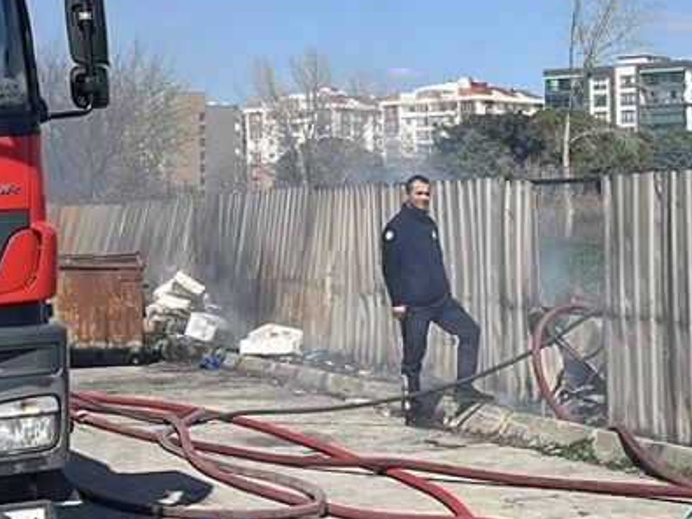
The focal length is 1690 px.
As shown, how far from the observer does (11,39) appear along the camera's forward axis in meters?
7.41

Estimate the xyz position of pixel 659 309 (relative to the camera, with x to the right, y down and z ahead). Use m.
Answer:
(2.11, 0.33, 11.49)

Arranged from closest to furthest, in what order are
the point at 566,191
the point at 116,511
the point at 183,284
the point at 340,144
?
the point at 116,511 → the point at 566,191 → the point at 183,284 → the point at 340,144

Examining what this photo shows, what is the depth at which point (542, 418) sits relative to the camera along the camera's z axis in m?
12.4

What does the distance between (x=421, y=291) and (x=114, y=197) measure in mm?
44099

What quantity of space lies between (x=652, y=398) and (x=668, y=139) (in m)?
36.2

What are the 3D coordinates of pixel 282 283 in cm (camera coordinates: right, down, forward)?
(-73, 27, 1960)

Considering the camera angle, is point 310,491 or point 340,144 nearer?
point 310,491

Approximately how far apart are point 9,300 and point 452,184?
26.5 ft

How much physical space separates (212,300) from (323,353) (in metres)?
3.80

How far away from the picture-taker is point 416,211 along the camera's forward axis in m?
13.6

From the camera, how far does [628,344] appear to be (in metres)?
11.9

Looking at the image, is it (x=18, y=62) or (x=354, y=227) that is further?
(x=354, y=227)

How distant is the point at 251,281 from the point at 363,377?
4.70 metres

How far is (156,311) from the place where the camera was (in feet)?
69.0

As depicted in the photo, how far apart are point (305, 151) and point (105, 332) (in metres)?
36.7

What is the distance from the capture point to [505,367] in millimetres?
13104

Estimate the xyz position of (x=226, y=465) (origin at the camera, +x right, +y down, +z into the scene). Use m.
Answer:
(-0.79, 1.35, 11.30)

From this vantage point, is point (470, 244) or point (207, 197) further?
point (207, 197)

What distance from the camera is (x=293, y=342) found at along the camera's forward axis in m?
18.6

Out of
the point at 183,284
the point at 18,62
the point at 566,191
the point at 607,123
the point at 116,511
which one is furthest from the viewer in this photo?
the point at 607,123

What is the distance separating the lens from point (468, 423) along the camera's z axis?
1336 centimetres

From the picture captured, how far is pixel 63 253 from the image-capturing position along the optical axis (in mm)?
26114
